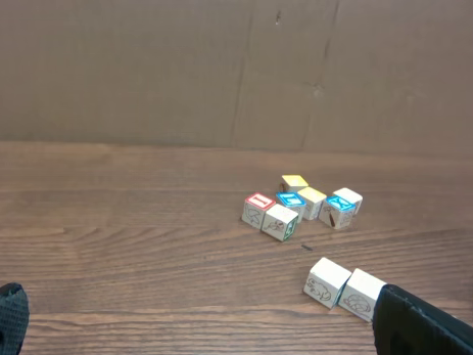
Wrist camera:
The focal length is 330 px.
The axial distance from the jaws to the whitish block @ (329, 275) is 17.4 centimeters.
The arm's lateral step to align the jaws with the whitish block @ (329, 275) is 12.8 centimeters right.
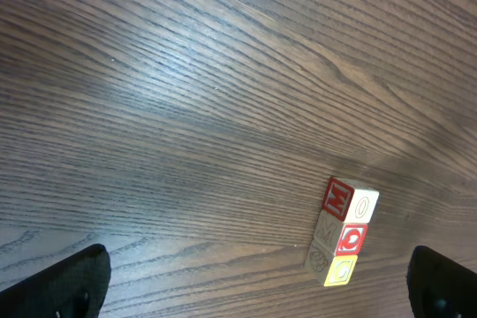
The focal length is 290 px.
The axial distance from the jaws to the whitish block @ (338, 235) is 11.6 centimeters.
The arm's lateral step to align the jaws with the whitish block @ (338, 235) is 7.1 centimeters right.
